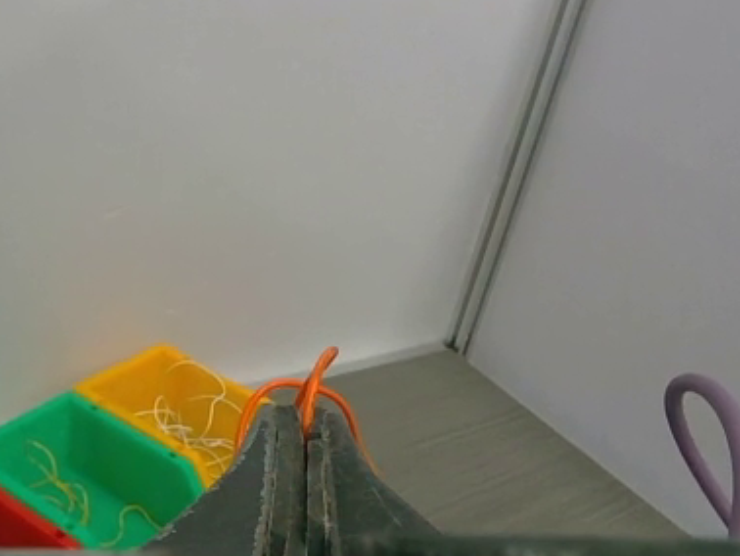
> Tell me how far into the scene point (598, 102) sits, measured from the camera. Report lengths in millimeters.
It's about 899 mm away.
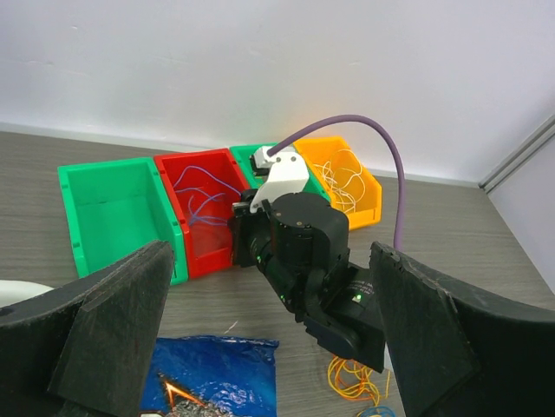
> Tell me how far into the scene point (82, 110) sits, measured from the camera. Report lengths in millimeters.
It's about 574 mm away.
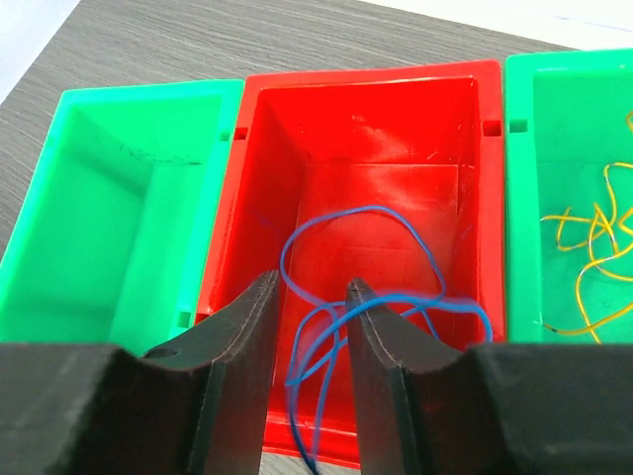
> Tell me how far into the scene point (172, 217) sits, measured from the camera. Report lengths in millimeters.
It's about 273 mm away.
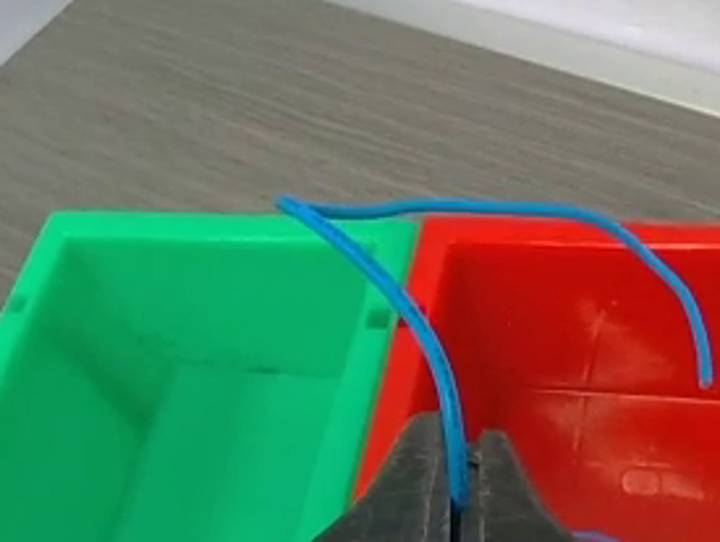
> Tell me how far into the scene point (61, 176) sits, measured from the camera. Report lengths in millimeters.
It's about 464 mm away.
